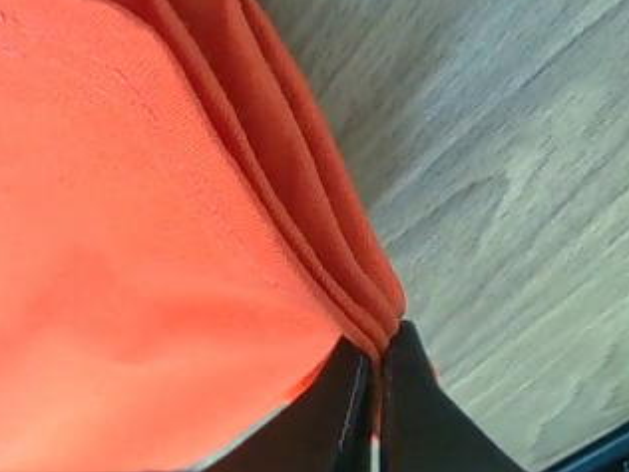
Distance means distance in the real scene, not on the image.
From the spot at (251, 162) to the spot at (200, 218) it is 0.8 inches.
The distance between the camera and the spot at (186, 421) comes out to 8.4 inches.
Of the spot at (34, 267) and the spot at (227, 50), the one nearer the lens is the spot at (227, 50).
